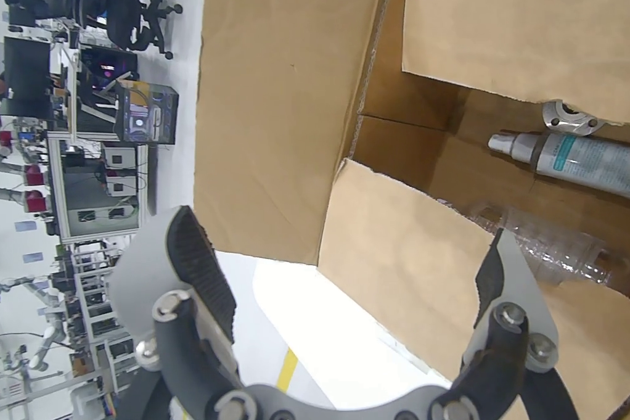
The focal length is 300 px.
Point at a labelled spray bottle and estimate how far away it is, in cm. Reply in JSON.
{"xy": [587, 165], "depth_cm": 23.0}
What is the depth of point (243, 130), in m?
0.244
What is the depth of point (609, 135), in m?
0.244
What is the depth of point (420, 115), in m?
0.307
